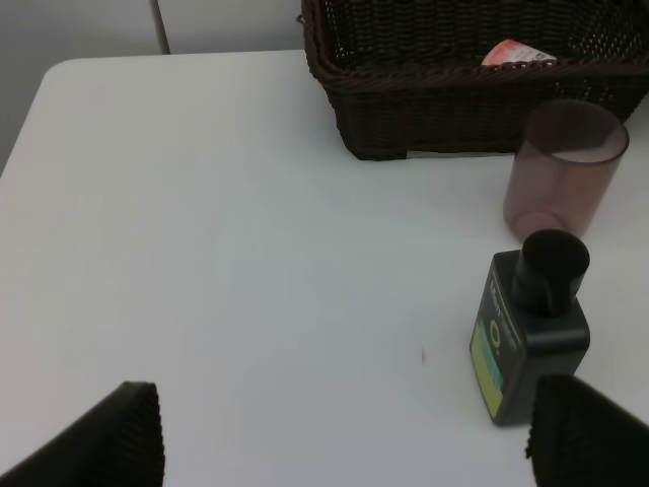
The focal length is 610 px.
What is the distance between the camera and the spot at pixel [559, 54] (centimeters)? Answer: Approximately 63.2cm.
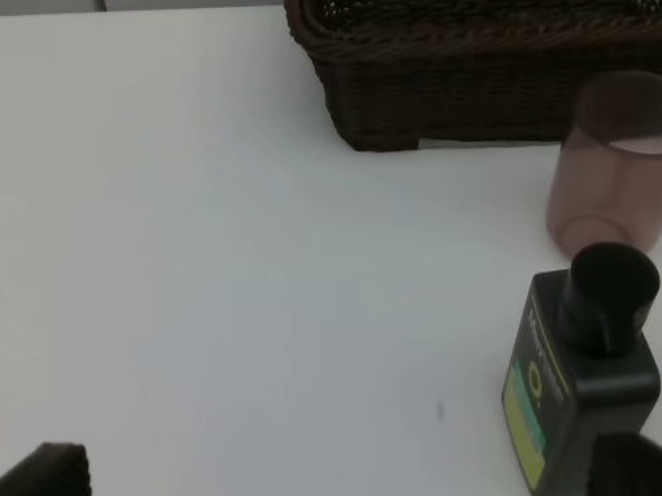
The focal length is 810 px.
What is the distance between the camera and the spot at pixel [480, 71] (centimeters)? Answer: Approximately 48.6cm.
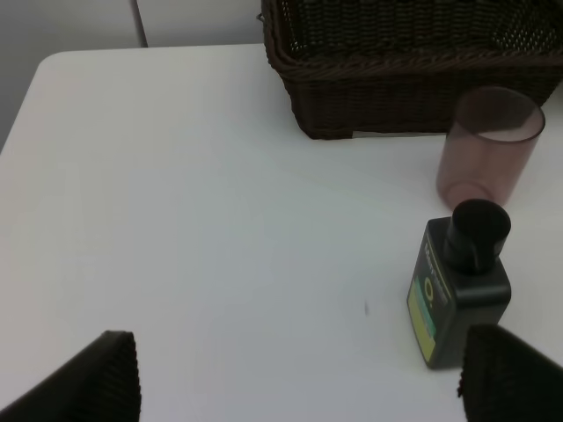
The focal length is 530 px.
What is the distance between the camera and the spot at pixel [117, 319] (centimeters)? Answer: Approximately 41.9cm.
